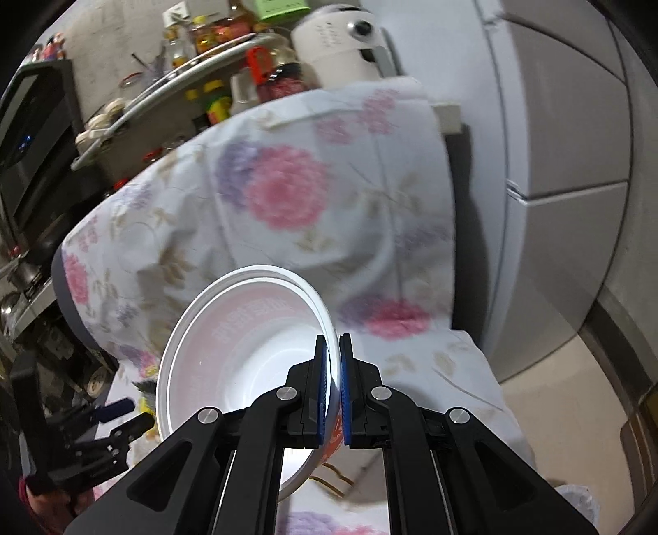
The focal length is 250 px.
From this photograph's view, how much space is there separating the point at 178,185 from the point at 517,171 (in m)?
0.468

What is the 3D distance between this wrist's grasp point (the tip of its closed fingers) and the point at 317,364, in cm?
3.3

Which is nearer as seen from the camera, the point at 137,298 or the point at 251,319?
the point at 251,319

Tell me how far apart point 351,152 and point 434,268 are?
0.187 metres

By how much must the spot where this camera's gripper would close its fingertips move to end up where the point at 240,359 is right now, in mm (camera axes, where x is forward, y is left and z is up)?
(42, 67, -21)

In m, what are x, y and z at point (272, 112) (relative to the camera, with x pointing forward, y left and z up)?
(0.266, 0.074, 0.213)

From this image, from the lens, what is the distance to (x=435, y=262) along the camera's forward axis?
323mm

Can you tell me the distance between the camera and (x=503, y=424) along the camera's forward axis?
19.4cm

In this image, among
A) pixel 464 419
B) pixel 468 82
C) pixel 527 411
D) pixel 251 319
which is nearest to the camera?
pixel 464 419

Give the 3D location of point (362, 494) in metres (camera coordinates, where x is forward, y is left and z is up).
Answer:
(0.189, -0.031, -0.218)

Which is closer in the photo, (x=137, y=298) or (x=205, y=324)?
(x=205, y=324)

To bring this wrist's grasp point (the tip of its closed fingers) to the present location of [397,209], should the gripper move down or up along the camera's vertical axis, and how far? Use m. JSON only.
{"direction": "up", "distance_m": 0.121}

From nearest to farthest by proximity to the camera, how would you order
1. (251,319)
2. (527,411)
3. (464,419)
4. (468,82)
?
(464,419) → (251,319) → (468,82) → (527,411)

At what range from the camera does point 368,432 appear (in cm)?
6.5

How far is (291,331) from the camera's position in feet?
0.549

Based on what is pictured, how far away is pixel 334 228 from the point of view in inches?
12.09

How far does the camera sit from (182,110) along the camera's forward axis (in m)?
0.535

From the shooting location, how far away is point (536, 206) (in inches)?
10.50

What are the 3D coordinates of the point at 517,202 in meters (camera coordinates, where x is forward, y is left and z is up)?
(0.284, -0.271, 0.113)

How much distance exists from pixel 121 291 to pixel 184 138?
1.737 ft

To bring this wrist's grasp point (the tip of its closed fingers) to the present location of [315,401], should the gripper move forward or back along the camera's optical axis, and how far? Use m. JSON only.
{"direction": "back", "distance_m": 0.052}

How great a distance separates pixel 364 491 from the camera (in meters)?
0.191

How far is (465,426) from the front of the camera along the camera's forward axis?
2.29 inches

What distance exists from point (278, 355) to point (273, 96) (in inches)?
18.83

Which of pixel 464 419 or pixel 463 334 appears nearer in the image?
pixel 464 419

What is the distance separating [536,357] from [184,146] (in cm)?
99.6

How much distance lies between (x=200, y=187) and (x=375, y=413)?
1.074 ft
